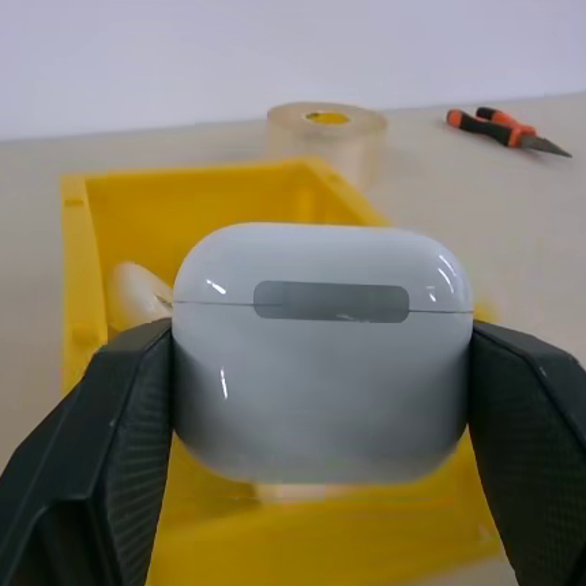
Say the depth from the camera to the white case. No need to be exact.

About 9 centimeters.

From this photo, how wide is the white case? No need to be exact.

It's about 5 centimeters across.

